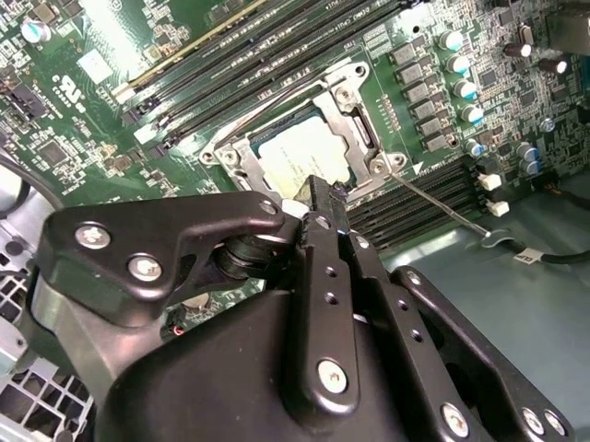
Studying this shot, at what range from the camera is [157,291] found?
66mm

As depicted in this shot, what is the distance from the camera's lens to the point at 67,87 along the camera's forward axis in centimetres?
18.5

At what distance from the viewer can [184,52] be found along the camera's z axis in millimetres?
178

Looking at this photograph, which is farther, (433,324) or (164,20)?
(164,20)

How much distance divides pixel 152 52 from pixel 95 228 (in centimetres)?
14.0

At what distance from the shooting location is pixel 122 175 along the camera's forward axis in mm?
211

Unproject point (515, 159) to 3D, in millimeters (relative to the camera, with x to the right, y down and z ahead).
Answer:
(131, -35, 214)

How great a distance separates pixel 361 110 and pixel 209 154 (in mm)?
87

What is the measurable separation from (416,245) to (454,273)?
0.106 feet

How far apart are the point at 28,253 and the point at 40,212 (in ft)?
0.118

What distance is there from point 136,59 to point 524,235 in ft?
0.757

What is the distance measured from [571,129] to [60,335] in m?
0.254

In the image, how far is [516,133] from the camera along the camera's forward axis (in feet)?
0.675

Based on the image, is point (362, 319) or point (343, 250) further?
point (343, 250)

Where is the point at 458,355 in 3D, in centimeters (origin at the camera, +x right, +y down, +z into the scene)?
(4.5, 3.8, 9.9)

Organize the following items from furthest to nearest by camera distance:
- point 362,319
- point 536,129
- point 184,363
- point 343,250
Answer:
point 536,129 → point 343,250 → point 362,319 → point 184,363

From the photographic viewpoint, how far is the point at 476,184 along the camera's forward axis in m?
0.205

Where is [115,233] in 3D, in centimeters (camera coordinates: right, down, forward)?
(-3.5, 0.3, 7.2)

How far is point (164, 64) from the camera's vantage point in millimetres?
180

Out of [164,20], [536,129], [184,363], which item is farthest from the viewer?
[536,129]

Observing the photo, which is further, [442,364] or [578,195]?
[578,195]

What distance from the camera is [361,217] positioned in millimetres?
228

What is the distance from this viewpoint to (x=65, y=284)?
0.065 metres
